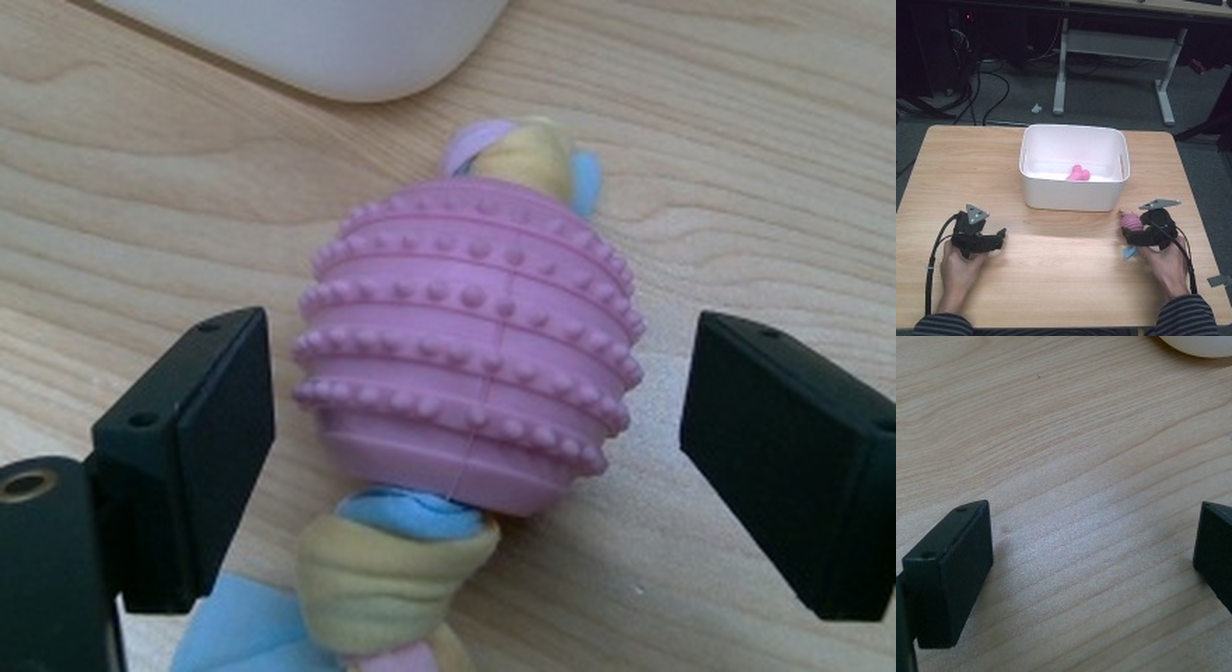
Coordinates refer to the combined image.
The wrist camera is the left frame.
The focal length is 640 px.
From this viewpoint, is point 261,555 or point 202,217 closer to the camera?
point 261,555

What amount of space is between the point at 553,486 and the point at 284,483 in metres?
0.062

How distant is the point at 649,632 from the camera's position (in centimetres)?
12.2

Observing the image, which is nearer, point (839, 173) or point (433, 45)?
point (433, 45)

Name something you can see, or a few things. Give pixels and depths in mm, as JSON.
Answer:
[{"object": "pink ribbed toy", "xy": [471, 346], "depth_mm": 87}]

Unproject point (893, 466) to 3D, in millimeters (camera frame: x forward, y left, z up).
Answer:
(67, -46, -14)

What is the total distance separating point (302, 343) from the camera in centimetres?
8.2

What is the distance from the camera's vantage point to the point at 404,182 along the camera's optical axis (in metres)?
0.153

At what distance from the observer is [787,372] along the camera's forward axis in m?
0.080

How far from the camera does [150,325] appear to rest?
0.137 meters

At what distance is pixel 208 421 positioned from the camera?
0.240 ft

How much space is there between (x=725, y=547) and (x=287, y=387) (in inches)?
3.73

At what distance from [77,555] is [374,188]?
0.113m

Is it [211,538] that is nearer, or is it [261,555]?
[211,538]

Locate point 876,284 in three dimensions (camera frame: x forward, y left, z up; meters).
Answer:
(0.151, -0.100, 0.012)

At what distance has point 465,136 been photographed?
139 millimetres

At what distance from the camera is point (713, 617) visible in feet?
0.407
